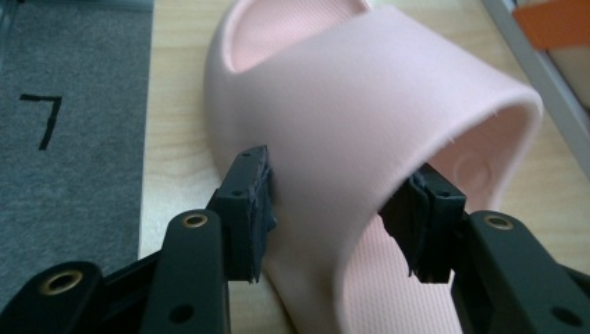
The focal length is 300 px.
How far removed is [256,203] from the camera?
3.22 inches

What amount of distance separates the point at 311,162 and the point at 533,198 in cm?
15.2

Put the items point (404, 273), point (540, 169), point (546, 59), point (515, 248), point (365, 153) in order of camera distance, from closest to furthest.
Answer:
point (515, 248)
point (365, 153)
point (404, 273)
point (540, 169)
point (546, 59)

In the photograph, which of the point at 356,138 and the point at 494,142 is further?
the point at 494,142

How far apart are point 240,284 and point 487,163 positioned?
119 millimetres

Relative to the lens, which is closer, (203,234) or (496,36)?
(203,234)

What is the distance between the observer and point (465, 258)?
72 mm

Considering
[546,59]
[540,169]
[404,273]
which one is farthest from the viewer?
[546,59]

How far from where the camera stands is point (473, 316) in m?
0.067

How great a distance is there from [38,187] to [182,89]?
0.811m

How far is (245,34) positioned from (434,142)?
0.122m

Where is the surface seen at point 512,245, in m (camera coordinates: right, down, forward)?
(0.045, 0.016, 0.061)

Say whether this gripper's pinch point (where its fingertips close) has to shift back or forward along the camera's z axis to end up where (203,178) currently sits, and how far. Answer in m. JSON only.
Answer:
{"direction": "forward", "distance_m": 0.031}

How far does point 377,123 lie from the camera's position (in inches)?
4.02

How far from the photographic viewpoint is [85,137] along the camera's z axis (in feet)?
2.615

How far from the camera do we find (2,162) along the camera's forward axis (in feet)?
2.427

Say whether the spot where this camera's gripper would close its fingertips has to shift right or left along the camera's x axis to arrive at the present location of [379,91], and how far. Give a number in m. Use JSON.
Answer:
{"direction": "right", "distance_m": 0.020}

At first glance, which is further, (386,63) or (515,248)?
(386,63)

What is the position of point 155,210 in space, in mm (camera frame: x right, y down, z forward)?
(-62, 19, 134)

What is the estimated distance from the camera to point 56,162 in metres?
0.760

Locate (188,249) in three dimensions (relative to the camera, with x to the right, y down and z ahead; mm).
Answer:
(-21, 17, 60)

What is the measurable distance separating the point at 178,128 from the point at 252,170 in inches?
3.16

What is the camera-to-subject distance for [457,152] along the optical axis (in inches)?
5.36

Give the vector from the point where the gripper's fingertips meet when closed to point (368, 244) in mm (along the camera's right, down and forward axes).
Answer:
(21, 31, 17)

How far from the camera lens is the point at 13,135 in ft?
2.522

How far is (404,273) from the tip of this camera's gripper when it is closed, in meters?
0.056
